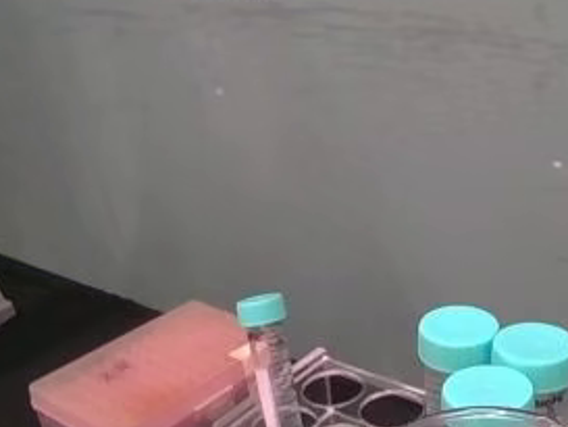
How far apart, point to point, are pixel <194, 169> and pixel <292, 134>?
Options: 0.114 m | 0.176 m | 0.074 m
0.176 m
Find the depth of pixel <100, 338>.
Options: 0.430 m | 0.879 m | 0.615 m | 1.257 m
0.615 m
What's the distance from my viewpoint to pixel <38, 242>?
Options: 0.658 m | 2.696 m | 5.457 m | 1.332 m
1.332 m
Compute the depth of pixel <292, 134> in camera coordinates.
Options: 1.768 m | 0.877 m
0.877 m
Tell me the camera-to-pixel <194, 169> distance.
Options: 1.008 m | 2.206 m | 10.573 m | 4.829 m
1.008 m
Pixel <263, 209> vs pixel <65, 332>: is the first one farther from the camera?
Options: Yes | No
Yes
